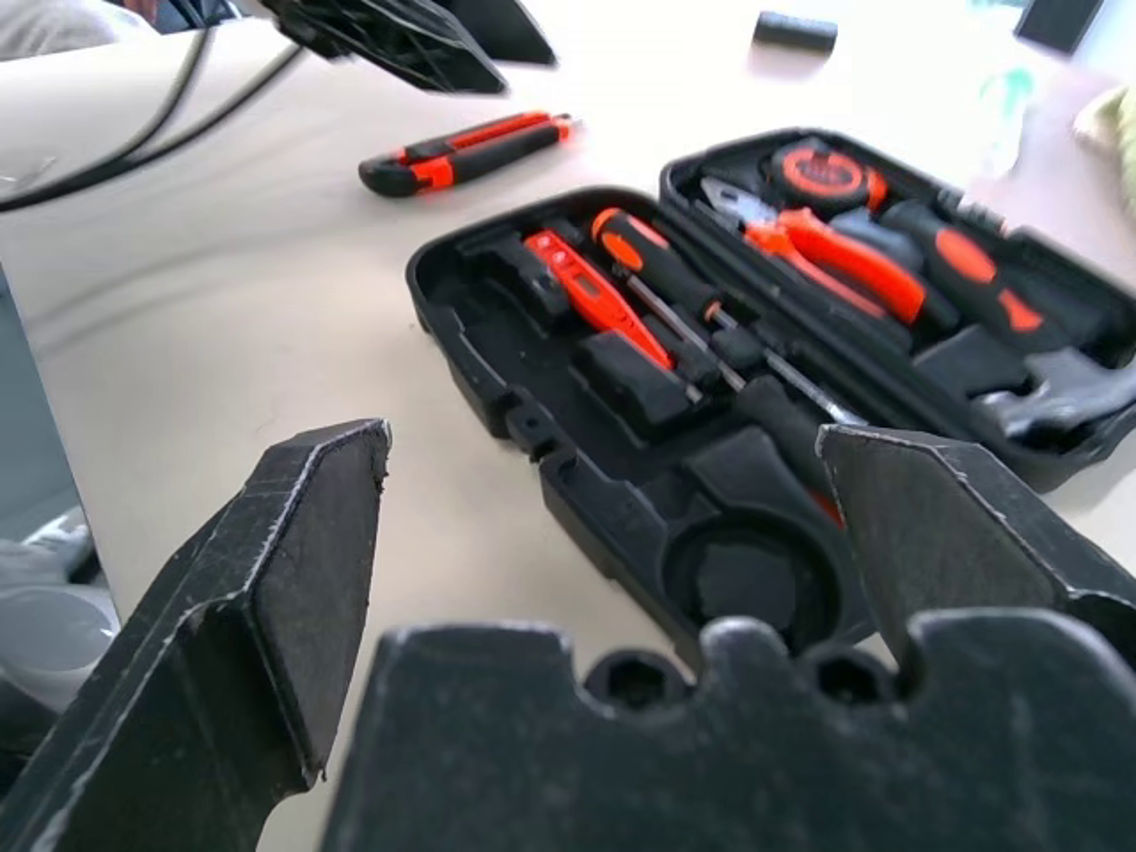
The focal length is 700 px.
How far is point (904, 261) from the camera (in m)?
0.338
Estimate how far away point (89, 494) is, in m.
0.258
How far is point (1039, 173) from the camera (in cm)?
43.3
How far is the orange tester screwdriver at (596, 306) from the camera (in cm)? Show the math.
Physical span ≈ 2.1 cm
Edges: (583, 319), (615, 288)
Span in the image = √((615 - 583)² + (319 - 288)²) = 45 px
Distance = focal length · physical span / span in the image = 700 · 2.1 / 45 = 32.7 cm
